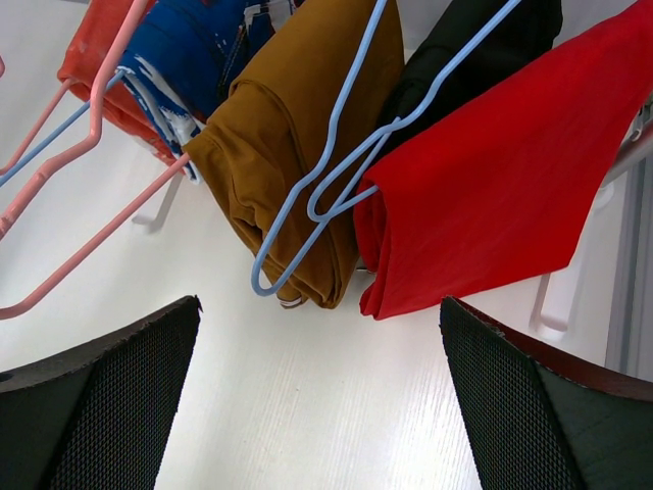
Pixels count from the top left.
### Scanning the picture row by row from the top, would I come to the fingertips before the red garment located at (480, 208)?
no

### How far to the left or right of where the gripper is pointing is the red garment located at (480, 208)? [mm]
111 right

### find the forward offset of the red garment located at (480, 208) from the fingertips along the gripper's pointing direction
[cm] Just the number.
11.9

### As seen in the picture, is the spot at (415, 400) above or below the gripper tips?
below

